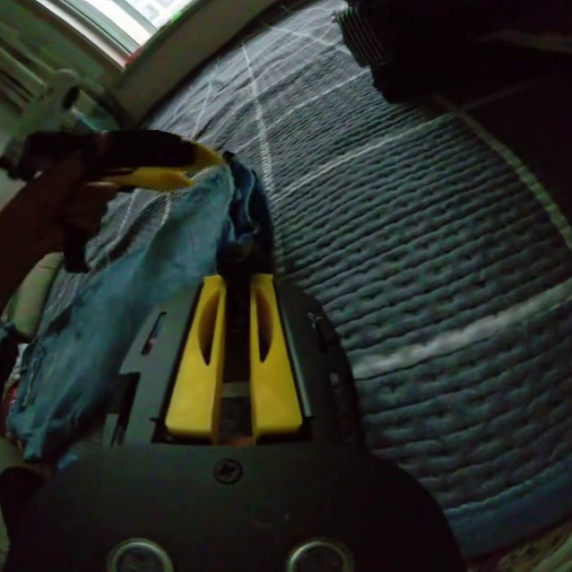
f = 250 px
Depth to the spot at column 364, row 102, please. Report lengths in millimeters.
284 mm

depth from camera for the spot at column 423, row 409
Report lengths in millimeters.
129 mm

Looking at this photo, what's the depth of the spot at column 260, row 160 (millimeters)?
352 mm

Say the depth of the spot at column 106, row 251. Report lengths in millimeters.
580 mm

